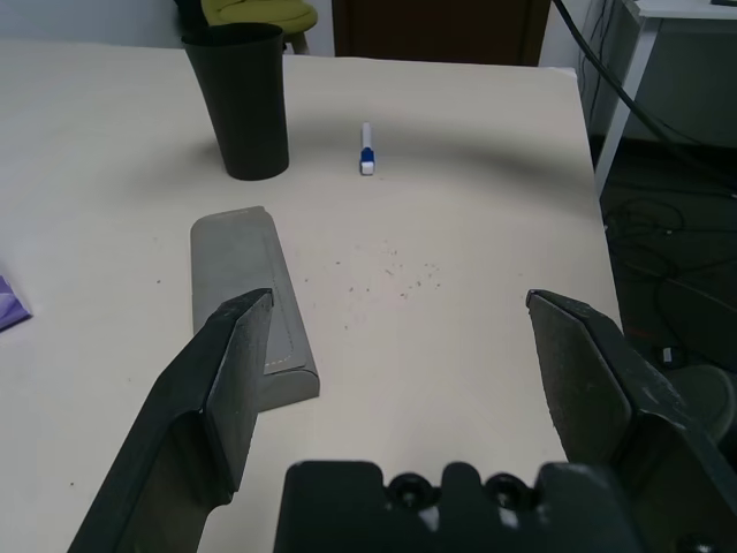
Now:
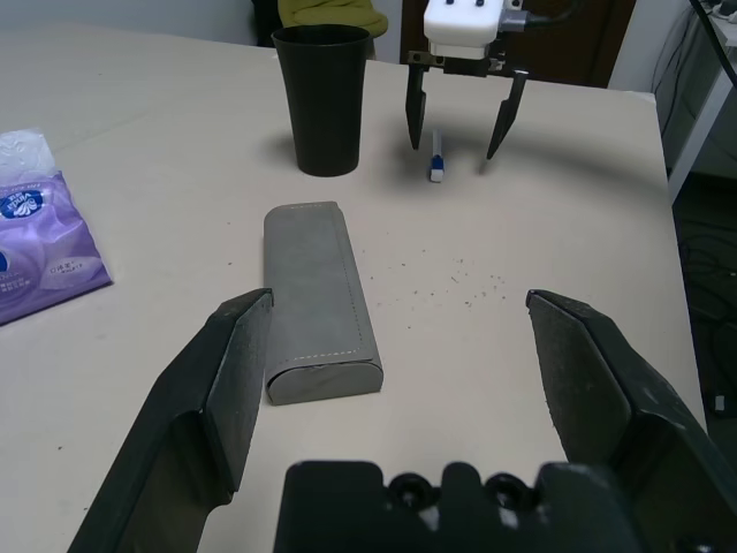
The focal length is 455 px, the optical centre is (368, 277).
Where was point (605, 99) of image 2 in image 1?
[529, 78]
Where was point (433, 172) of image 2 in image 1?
[364, 165]
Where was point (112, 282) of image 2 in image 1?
[30, 316]
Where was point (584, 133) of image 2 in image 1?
[510, 112]
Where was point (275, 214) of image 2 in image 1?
[201, 225]
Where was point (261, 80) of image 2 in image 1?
[185, 84]
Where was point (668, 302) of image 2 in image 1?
[595, 272]
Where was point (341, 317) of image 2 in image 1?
[271, 326]
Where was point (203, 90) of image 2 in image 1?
[122, 99]
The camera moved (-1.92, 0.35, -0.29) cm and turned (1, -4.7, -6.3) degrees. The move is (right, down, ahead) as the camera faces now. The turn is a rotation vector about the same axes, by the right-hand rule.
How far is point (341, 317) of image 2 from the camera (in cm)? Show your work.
In image 1: (271, 326)
Lens distortion: small
Without the rotation = (271, 326) rotated by (-1, 4.7, 6.3) degrees = (304, 324)
Shift in x = 304 − 341 = -37 px
Pixels from centre = 304 − 368 = -64 px
Depth = (focal length × move right − pixels from centre × move ahead) ÷ shift = (455 × (-1.92) − (-64) × (-0.29)) ÷ (-37) = (-873.6 − 18.56) ÷ (-37) = -892.16 ÷ (-37) = 24.1 cm
